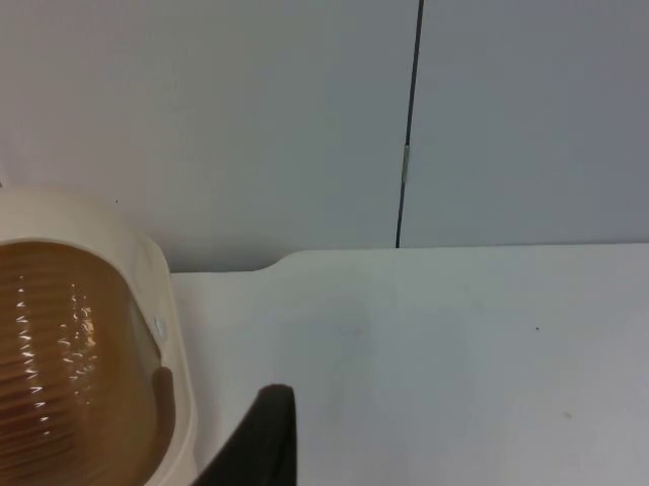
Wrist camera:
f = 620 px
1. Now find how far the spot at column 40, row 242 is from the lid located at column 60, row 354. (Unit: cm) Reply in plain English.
Roughly 6.8 cm.
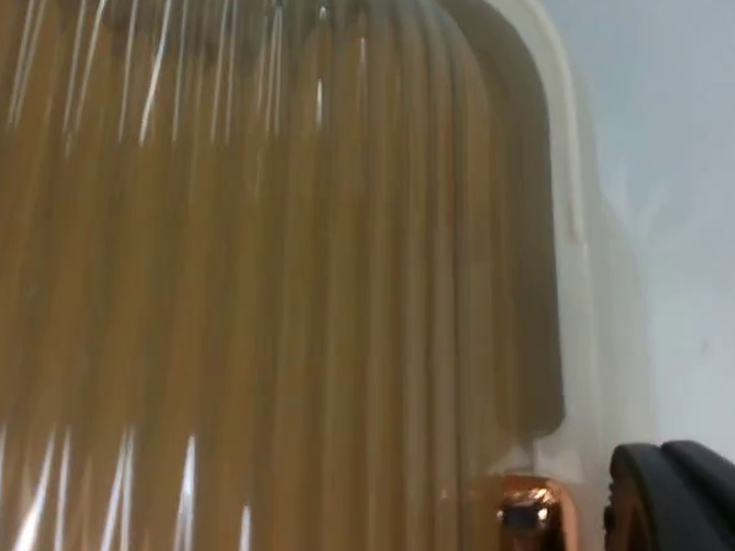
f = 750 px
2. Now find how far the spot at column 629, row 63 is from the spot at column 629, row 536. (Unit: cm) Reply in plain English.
Roughly 25.0 cm.
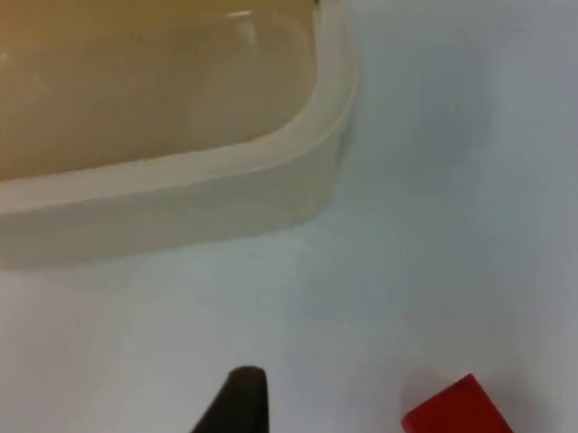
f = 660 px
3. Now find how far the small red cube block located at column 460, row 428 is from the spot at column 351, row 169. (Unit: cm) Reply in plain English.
Roughly 21.9 cm.
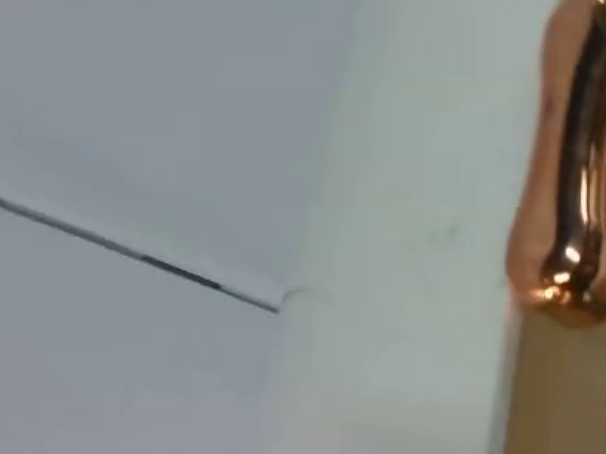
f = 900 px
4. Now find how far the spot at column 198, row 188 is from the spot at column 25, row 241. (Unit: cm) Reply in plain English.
Roughly 7.4 cm.
